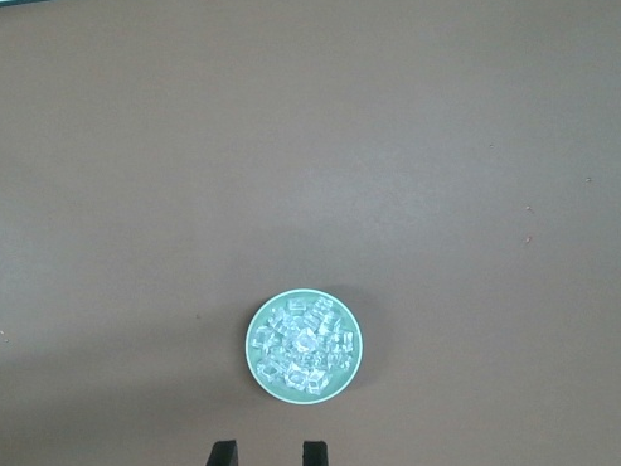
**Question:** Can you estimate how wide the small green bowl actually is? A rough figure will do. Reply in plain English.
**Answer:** I'd say 13 centimeters.

